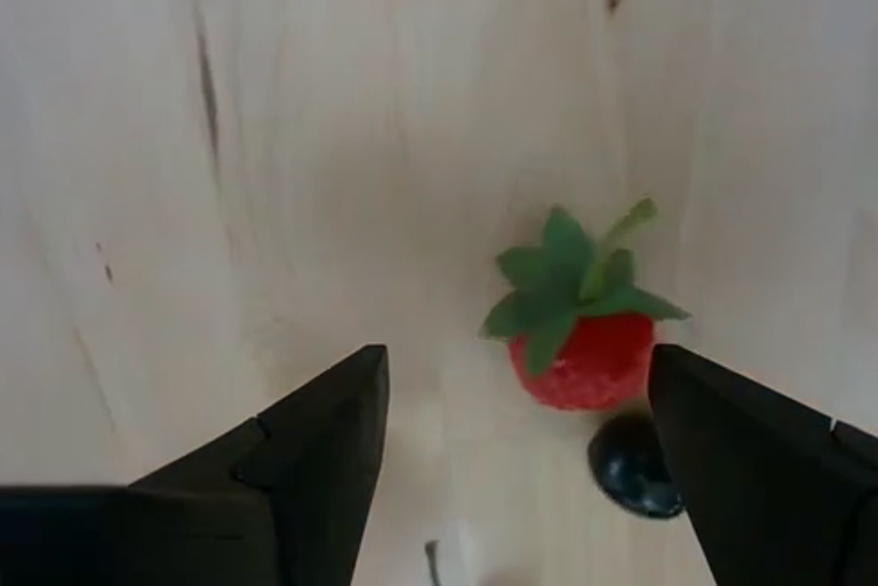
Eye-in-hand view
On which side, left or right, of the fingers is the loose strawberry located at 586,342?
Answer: right
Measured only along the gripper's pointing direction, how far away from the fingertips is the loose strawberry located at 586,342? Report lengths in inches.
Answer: 0.5
